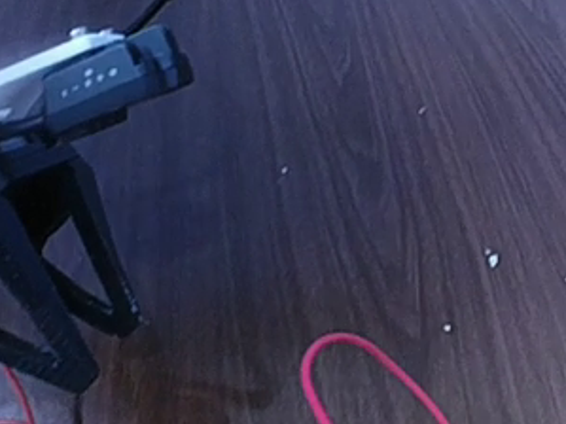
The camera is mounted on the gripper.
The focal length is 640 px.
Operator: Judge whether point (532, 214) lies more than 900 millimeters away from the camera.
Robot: no
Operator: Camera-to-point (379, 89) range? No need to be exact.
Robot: ~454 millimeters
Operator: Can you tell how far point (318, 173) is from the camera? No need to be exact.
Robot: ~410 millimeters
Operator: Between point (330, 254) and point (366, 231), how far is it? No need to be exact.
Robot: ~27 millimeters
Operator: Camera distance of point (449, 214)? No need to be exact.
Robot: ~388 millimeters
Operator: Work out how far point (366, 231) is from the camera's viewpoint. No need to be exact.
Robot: ~382 millimeters
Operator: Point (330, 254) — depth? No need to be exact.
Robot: ~374 millimeters
